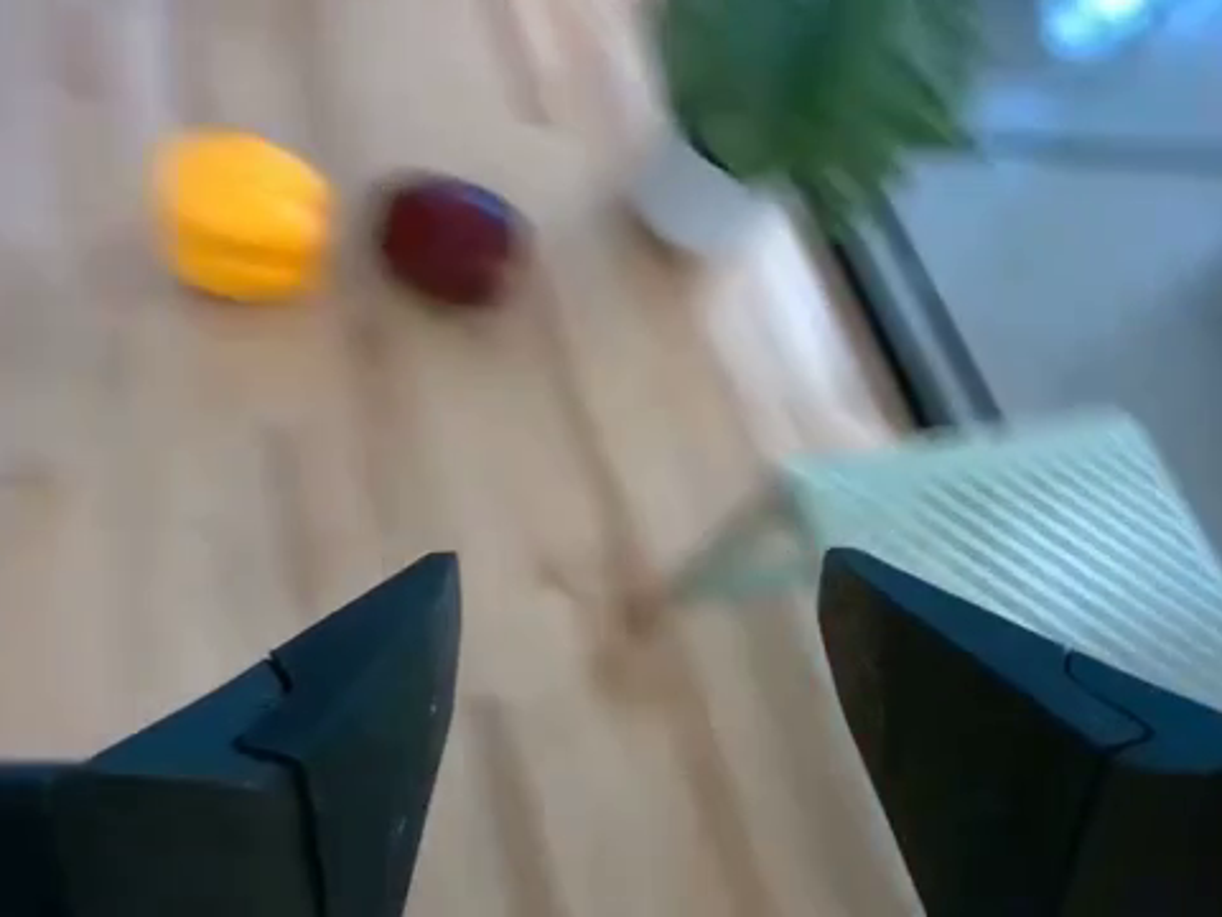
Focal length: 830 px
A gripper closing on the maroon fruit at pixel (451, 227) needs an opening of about 7.3cm.
